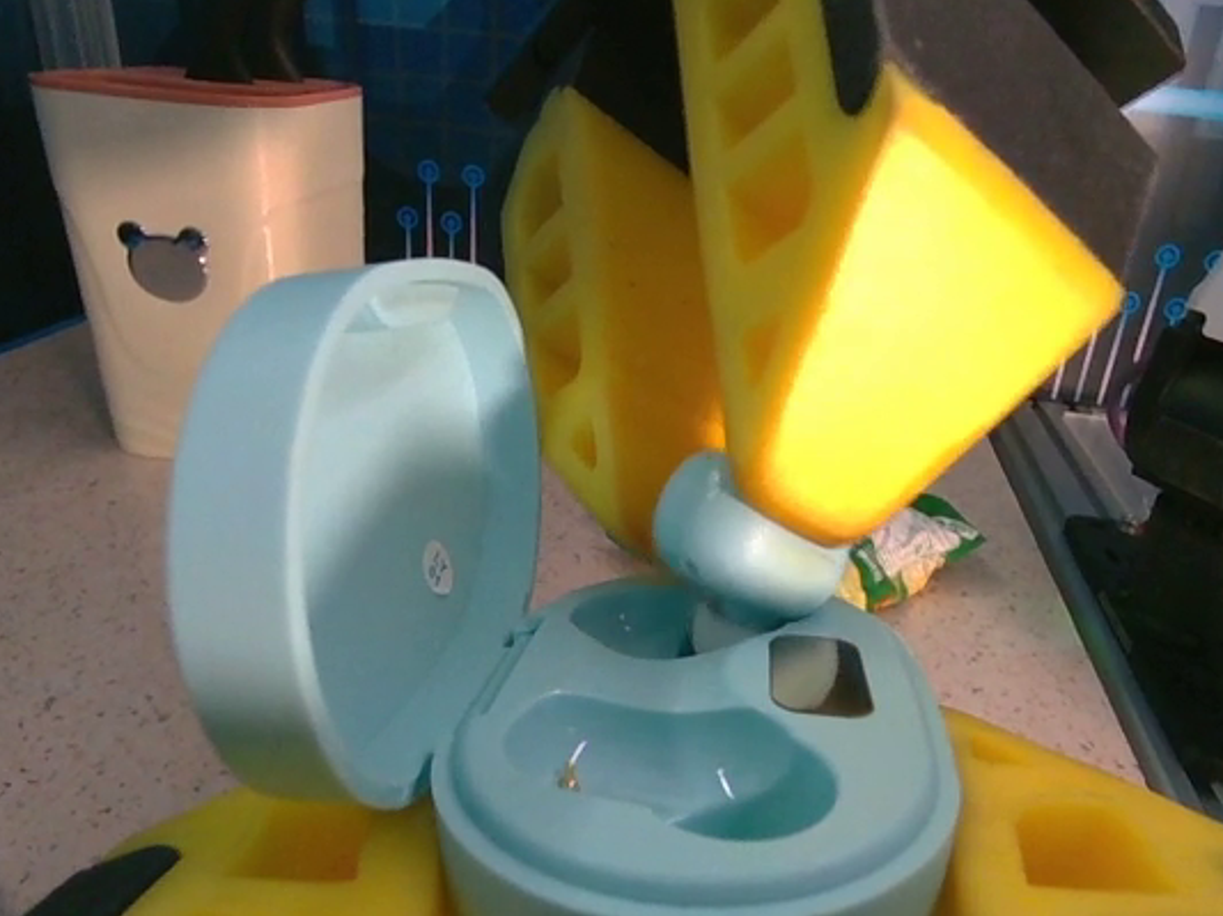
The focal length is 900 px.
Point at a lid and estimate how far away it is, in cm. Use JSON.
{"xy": [354, 508], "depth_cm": 6.6}
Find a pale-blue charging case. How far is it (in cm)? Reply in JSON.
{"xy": [655, 827], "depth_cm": 5.5}
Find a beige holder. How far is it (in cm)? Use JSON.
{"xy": [200, 191], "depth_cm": 43.7}
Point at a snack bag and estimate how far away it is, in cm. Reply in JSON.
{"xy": [896, 563], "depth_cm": 43.1}
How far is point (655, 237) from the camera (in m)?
0.114
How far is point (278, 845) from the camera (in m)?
0.065
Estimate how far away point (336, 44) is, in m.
0.675
